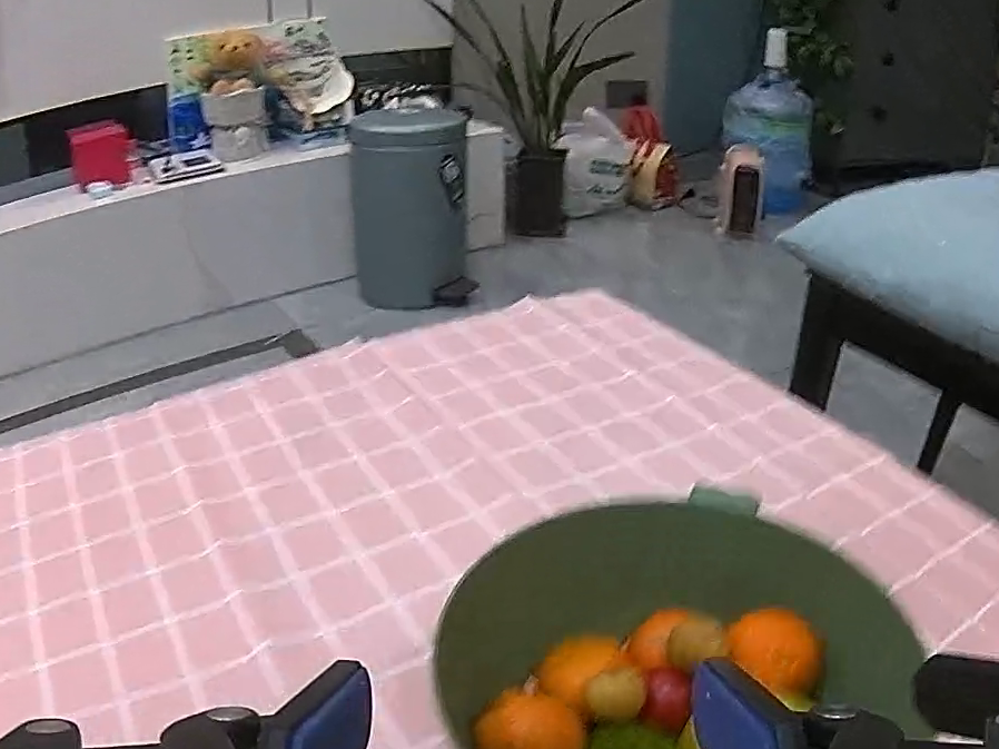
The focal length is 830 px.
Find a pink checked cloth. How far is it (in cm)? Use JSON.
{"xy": [122, 577], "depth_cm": 43.7}
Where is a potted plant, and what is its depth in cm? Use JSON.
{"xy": [536, 79], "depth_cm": 195.2}
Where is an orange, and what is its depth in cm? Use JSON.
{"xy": [530, 742], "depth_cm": 30.5}
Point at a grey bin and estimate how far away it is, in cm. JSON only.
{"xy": [406, 154], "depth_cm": 154.7}
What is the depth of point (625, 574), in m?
0.381
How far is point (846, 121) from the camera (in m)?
2.509
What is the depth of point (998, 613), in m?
0.426
